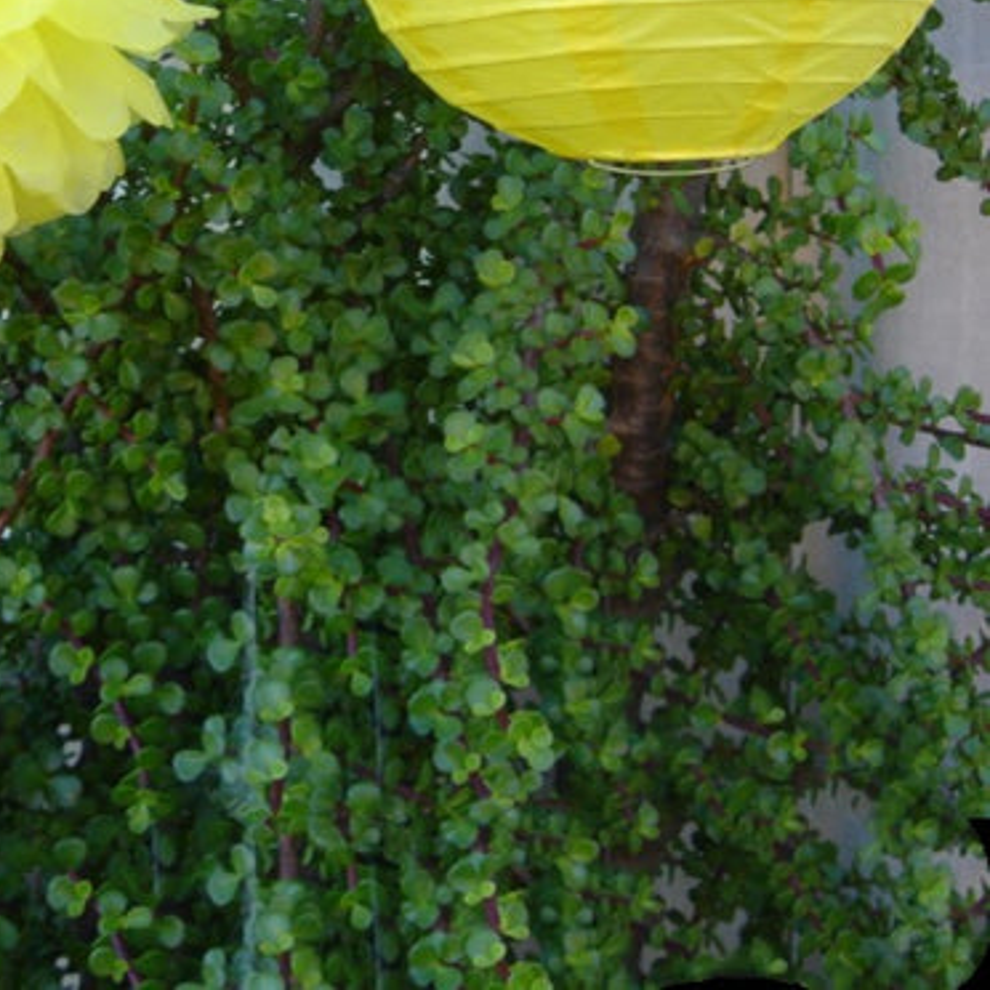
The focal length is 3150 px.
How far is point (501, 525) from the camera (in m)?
1.383
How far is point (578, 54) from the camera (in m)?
1.147
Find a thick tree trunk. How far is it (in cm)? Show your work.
Position in the image: (653, 341)
Endpoints: (648, 525), (671, 179)
Size in pixels = sqrt((671 - 648)^2 + (525 - 179)^2) = 347 px
Physical size: about 17.1 cm
Depth = focal length * physical size / size in pixels = 3150 * 17.1 / 347 = 155.2 cm
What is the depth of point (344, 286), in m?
1.464
